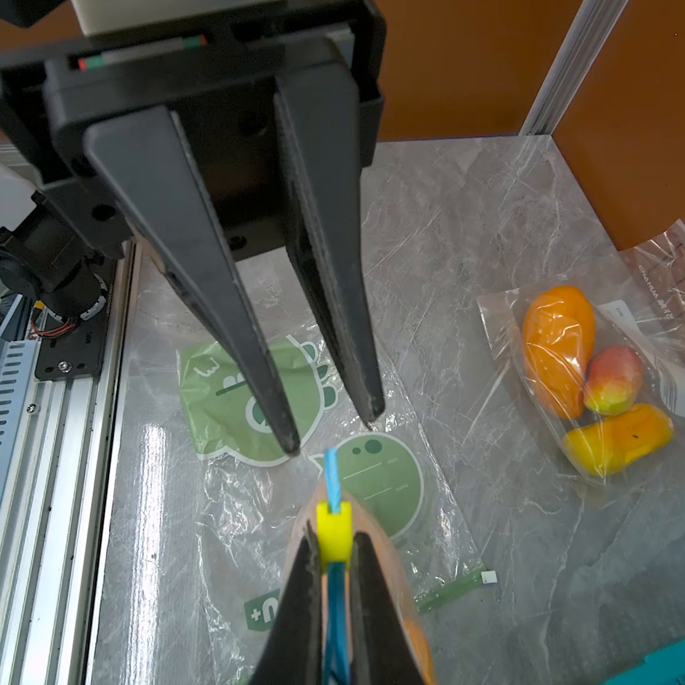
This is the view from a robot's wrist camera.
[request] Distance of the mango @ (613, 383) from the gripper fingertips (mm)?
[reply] around 424 mm
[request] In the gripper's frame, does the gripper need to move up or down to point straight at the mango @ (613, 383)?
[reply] down
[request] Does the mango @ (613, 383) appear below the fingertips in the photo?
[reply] no
